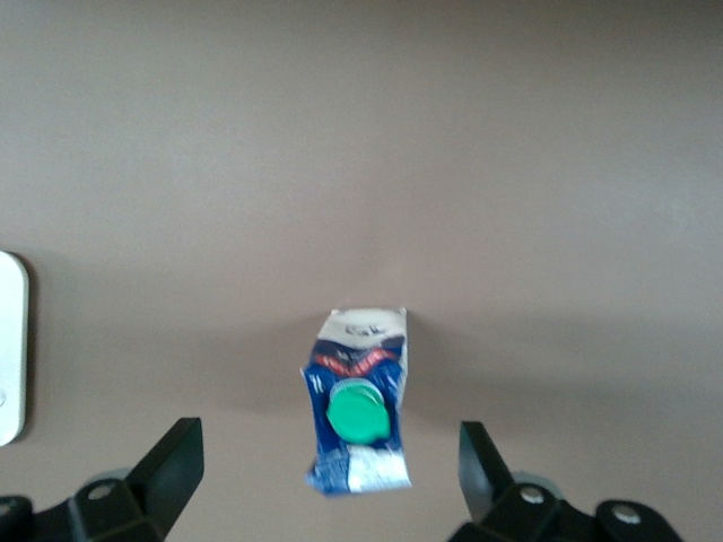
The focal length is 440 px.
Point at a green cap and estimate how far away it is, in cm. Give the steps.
Position in the image: (357, 414)
Edge pixels: (346, 380), (367, 444)
Size in pixels = √((367 - 346)² + (444 - 380)²) = 67 px
Actual size ≈ 3.8 cm
Depth = focal length · actual size / size in pixels = 440 · 3.8 / 67 = 25.0 cm
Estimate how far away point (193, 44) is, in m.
0.434
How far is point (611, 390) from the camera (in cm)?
42.9
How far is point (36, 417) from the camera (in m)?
0.491
